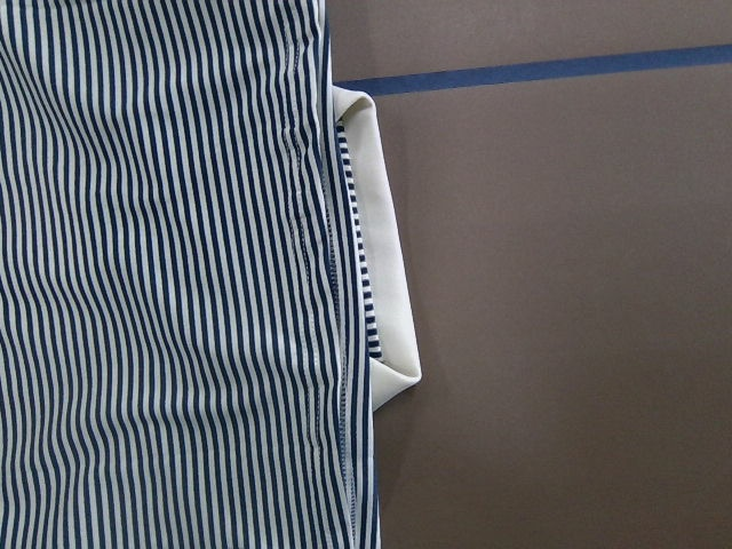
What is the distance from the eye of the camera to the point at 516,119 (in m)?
0.292

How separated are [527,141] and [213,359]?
0.691 ft

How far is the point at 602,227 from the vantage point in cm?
29.2

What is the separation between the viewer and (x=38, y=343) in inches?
11.76

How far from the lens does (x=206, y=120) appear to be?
0.954 feet

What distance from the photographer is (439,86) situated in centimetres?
29.4

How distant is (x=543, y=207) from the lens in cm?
29.2

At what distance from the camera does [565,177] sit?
0.292 meters

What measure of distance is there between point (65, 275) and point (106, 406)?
0.077 meters

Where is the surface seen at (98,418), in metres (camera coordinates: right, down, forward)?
(-0.150, 0.081, 0.295)

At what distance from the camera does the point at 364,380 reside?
0.283 m

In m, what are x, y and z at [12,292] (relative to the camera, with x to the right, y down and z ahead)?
(-0.203, 0.011, 0.301)

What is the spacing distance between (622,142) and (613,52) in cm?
5.0

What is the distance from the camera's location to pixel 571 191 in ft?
0.958

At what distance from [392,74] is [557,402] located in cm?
20.3

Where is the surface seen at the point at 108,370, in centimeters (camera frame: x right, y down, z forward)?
(-14.6, 5.5, 29.8)

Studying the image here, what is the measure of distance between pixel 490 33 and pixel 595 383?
0.202 meters

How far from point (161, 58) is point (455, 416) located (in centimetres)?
25.6
